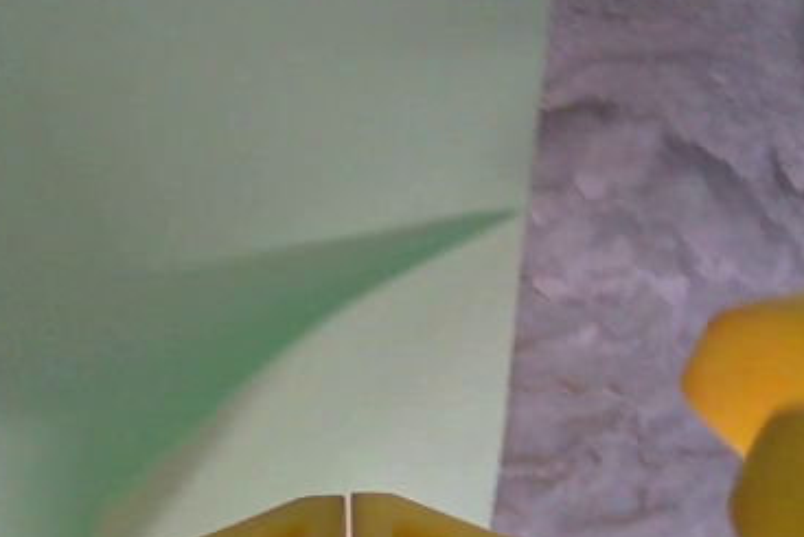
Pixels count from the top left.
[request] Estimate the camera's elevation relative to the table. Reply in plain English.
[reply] The camera is at 101 mm.
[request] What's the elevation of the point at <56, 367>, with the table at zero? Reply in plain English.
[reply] It's 0 mm up.
